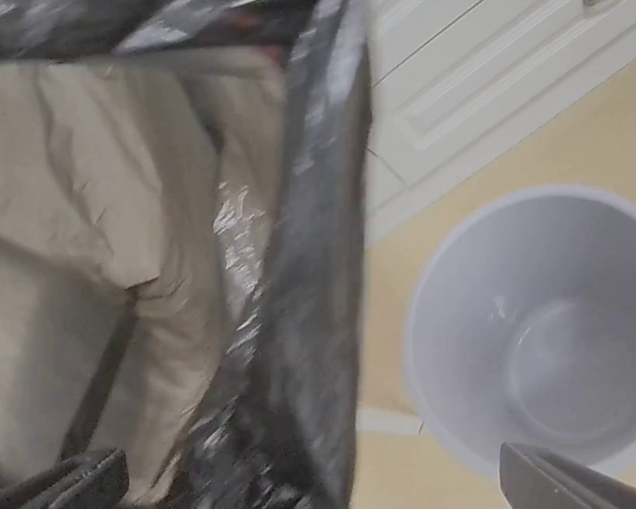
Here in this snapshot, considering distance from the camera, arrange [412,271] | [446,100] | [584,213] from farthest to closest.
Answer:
[412,271] → [446,100] → [584,213]

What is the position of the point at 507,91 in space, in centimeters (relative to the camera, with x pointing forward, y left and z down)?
(50.9, -26.3, -22.3)

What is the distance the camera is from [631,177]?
0.465 metres

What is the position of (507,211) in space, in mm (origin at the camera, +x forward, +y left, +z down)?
(329, -163, -37)

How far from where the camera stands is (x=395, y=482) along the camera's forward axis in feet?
1.731

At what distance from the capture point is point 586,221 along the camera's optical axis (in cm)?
30.4

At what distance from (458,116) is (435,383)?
369 mm

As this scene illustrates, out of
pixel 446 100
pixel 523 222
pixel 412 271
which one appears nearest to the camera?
pixel 523 222

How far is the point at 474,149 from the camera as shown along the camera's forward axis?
586 millimetres

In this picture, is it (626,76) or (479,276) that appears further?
(626,76)

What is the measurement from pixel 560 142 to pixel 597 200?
346 mm

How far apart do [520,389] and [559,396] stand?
49mm

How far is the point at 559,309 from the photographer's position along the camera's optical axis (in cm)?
45.3

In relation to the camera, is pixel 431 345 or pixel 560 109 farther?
pixel 560 109

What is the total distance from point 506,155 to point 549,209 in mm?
335

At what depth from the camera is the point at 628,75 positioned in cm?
50.5

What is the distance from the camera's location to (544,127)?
0.580 meters

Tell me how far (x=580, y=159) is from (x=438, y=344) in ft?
1.269

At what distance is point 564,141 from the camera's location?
1.809ft

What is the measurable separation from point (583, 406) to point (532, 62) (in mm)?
437

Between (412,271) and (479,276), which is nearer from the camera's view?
(479,276)

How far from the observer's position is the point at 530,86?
50.7 centimetres

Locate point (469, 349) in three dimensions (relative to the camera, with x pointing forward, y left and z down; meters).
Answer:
(0.403, -0.158, 0.099)
